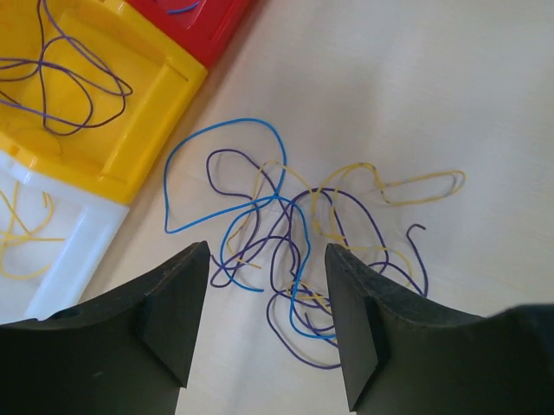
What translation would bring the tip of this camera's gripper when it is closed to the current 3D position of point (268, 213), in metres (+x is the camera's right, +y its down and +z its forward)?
(-0.003, -0.015, 0.118)

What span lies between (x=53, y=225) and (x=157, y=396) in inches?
10.61

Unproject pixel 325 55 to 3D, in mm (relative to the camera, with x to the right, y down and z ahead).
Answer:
(36, -124, 266)

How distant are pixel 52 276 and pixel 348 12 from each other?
0.988 ft

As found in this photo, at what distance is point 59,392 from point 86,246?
0.731 ft

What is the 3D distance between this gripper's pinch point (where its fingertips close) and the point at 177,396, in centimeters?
6.6

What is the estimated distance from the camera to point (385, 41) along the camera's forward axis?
259mm

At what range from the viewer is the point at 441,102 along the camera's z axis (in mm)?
250

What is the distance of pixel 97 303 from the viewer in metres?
0.084

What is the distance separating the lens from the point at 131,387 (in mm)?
73

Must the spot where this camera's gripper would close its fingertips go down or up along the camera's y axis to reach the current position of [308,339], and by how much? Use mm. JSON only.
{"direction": "down", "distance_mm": 81}

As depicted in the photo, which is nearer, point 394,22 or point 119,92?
point 394,22

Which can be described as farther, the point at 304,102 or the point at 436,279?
the point at 304,102

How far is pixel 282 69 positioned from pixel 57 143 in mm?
196

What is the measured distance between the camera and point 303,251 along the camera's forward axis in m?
0.261

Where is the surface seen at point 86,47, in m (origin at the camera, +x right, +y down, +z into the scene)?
(-0.172, -0.147, 0.299)

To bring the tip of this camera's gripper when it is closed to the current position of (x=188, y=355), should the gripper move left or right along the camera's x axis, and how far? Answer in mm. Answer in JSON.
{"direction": "left", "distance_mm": 26}

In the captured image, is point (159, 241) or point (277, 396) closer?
point (277, 396)

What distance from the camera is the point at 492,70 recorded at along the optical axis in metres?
0.244

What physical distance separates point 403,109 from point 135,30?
0.195 meters

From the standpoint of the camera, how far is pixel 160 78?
0.237 meters

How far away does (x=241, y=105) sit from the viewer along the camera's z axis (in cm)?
27.6

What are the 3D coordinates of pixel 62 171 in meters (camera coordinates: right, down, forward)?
(-0.144, -0.027, 0.223)

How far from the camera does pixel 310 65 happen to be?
0.268 metres

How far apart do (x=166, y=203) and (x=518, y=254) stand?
0.268 m
